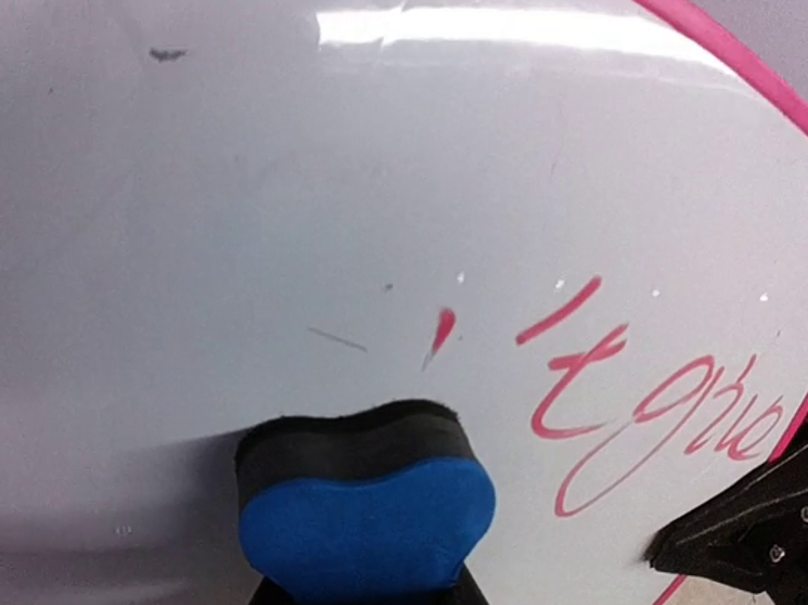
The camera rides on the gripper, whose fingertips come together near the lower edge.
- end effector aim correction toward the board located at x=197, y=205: Left 2.3 cm and up 7.1 cm
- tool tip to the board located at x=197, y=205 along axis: 0.6 cm
